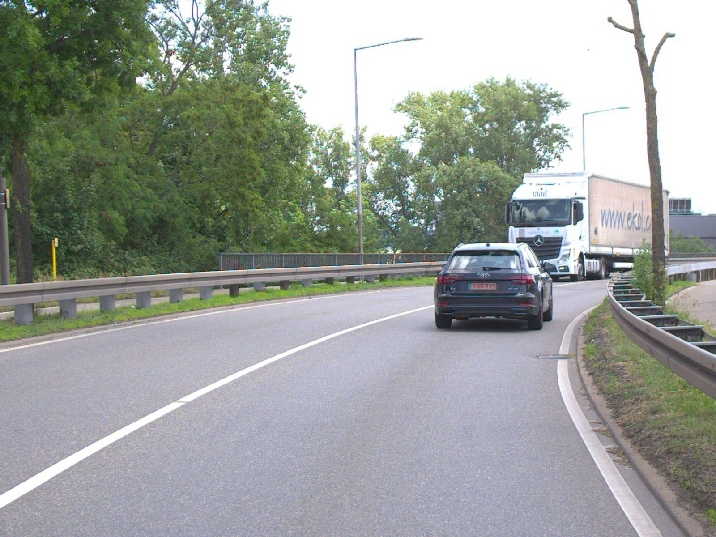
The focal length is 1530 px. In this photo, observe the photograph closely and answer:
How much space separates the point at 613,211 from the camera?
59.6 metres

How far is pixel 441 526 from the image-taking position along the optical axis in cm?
835

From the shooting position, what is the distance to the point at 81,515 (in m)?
8.59

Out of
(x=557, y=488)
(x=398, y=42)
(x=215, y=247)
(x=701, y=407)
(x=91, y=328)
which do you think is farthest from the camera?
(x=398, y=42)

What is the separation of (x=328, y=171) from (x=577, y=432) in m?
42.9

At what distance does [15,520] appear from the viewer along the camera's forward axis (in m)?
8.29

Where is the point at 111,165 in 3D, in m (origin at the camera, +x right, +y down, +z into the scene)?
(-6.12, -2.53, 38.17)

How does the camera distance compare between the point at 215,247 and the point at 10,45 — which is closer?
the point at 10,45

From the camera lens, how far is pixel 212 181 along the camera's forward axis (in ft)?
143

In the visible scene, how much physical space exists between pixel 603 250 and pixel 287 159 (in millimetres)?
16526

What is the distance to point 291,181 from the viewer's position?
4660cm

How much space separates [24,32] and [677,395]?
545 inches

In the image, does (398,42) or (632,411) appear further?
(398,42)

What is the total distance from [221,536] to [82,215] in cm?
2912

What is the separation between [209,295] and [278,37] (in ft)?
52.5

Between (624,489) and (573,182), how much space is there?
48.1 meters

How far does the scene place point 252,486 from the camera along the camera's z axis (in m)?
9.74

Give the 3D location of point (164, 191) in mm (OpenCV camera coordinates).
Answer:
(-5053, -1987, 40066)

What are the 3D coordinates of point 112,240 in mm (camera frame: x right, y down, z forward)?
(-5924, -679, 37044)

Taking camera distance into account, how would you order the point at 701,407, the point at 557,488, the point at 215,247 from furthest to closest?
1. the point at 215,247
2. the point at 701,407
3. the point at 557,488

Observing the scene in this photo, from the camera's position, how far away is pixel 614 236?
5943 centimetres

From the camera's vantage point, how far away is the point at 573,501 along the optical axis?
913 cm
